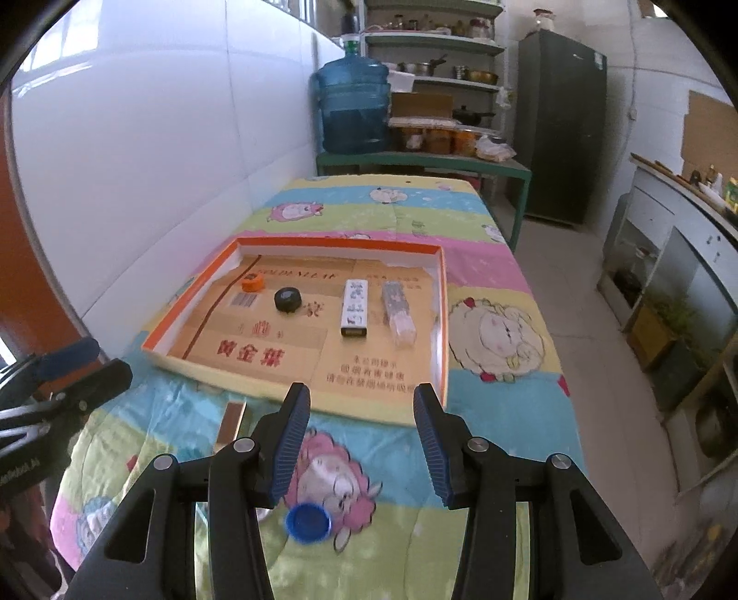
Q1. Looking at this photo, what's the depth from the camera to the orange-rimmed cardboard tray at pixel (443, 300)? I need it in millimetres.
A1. Approximately 280 millimetres.

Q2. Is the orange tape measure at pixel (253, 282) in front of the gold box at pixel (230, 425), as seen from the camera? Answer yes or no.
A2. No.

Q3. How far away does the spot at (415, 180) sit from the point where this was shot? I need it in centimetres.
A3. Approximately 67.5 centimetres.

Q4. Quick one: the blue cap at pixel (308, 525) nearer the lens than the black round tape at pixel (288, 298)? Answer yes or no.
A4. Yes.

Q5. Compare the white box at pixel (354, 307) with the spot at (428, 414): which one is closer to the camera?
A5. The spot at (428, 414).

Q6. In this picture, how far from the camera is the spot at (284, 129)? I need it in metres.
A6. Approximately 0.652 metres.

